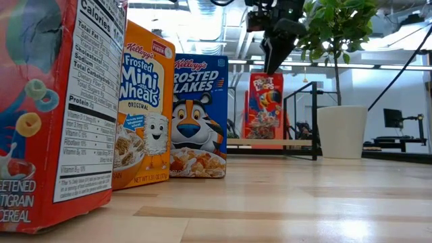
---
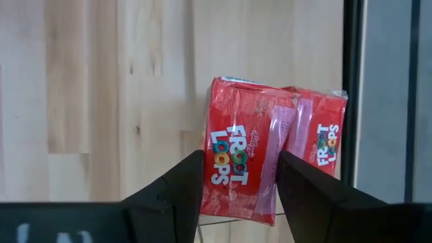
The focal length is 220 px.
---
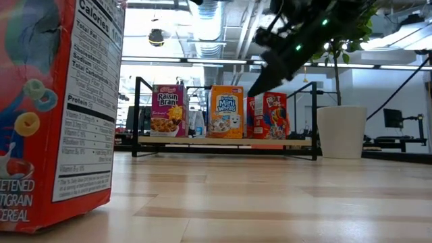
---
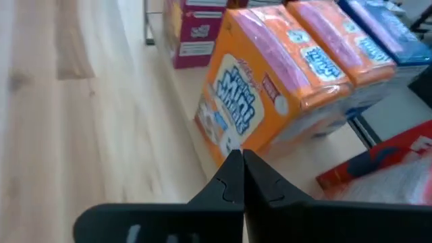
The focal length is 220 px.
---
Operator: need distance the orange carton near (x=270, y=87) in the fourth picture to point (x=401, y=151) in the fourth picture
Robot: 116 millimetres
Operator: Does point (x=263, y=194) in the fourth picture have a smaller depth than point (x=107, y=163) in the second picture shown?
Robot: yes
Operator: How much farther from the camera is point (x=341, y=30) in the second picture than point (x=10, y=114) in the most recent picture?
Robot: 102 millimetres
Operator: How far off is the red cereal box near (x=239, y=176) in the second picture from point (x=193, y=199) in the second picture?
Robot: 31 millimetres
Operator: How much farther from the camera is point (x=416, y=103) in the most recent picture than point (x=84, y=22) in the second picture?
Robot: 1593 millimetres
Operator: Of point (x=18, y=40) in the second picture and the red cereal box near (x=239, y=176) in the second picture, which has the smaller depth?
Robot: the red cereal box near (x=239, y=176) in the second picture
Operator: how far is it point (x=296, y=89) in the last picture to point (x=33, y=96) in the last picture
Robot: 272 millimetres
